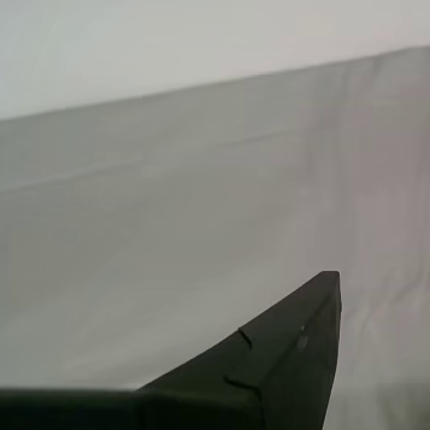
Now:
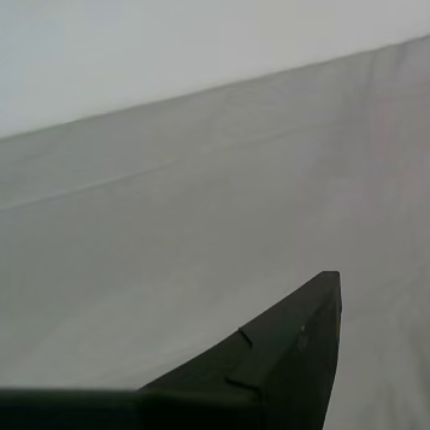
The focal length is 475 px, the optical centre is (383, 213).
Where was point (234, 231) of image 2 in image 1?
[196, 235]
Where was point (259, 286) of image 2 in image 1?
[219, 291]
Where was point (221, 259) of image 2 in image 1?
[181, 262]
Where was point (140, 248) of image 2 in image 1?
[98, 247]
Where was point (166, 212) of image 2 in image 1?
[128, 212]
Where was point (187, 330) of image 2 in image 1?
[141, 333]
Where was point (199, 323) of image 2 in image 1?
[154, 326]
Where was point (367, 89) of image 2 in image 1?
[341, 99]
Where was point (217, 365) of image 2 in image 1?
on the gripper
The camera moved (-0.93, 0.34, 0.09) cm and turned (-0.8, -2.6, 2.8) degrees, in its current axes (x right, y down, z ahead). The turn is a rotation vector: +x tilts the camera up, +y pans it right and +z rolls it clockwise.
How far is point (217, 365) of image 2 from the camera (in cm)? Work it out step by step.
In image 1: it moves with the camera, so can't triangulate
Estimated depth: about 6.2 cm
